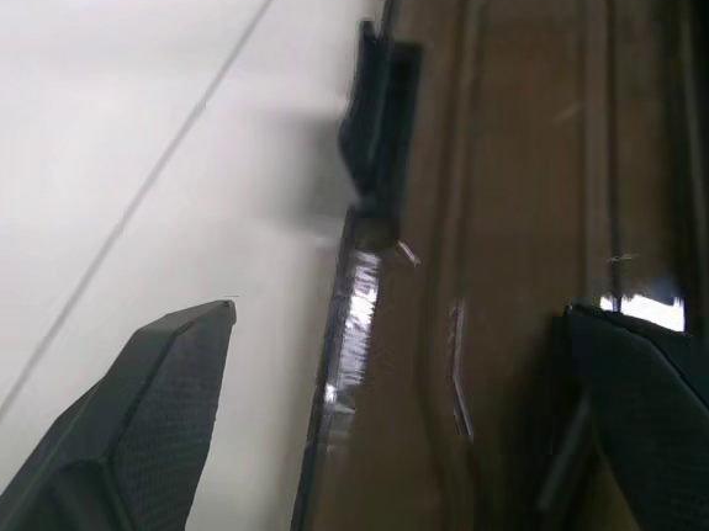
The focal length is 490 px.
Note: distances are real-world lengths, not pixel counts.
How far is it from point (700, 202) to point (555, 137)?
0.113ft

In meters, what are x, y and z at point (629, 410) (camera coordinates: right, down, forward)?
(0.043, 0.023, 0.075)

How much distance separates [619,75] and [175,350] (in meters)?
0.121

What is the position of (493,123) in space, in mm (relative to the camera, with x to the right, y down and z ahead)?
(34, -35, 120)

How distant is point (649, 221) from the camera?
0.107m

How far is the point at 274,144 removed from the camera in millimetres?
143

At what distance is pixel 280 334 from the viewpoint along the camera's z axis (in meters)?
0.120

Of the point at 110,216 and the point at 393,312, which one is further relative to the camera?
the point at 110,216

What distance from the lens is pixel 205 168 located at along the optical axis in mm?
144

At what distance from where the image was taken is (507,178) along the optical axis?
0.375 feet

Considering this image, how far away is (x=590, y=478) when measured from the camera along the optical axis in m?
0.088

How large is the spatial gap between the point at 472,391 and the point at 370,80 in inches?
2.66

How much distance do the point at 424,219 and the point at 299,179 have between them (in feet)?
0.142

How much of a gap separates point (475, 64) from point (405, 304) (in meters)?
0.068

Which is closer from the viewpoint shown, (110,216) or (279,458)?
(279,458)

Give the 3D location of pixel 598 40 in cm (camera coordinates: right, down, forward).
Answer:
(6.3, -5.9, 12.6)

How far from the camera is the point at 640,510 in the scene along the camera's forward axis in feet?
0.232

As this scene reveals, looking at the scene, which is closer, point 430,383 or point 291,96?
point 430,383

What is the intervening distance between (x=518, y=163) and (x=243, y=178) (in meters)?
0.075

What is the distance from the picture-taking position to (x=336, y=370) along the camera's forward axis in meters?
0.101

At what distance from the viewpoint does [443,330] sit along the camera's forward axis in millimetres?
102
